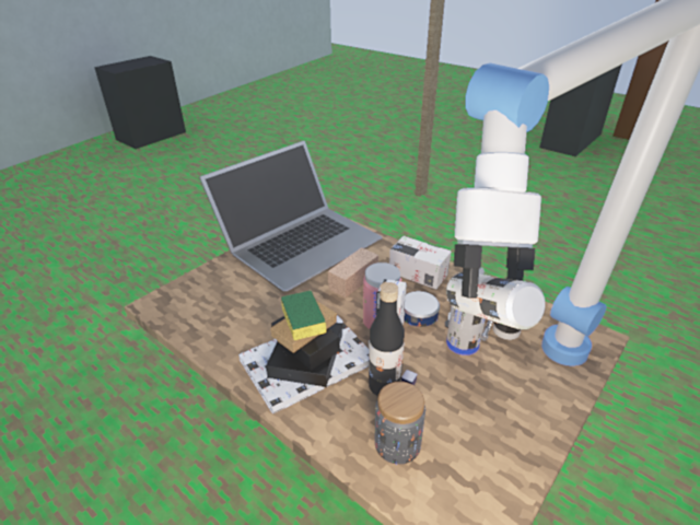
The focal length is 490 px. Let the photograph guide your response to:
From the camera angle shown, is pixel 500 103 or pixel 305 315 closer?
pixel 500 103

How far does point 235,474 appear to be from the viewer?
1.47 metres

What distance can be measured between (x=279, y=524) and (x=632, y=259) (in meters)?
2.01

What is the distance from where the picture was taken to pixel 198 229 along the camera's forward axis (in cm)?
262.1

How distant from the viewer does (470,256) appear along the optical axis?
0.58 m

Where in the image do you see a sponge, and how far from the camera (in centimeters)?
[303,315], 86.0 centimeters

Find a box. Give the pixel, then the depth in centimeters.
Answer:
[351, 272], 110.7 centimeters

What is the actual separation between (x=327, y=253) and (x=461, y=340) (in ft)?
1.44

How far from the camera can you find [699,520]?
1.35 meters

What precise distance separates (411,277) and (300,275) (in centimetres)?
26.7

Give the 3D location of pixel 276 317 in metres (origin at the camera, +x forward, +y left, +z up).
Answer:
(1.065, 0.161, -0.121)

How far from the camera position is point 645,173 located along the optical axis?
29.91 inches

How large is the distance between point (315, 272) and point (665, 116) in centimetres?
75.4

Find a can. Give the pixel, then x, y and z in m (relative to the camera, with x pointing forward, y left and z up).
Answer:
[500,301], at (0.547, -0.169, -0.044)

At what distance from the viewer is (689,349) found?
1875mm

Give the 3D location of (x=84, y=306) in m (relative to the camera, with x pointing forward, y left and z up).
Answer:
(2.104, 1.145, -0.191)

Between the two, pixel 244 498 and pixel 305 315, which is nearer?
pixel 305 315

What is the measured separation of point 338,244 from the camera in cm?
127.9

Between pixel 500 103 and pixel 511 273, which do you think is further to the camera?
pixel 511 273

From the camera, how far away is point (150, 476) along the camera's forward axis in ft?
4.80

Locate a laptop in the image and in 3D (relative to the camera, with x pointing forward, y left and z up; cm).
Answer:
(281,218), at (133.9, 18.8, 12.2)
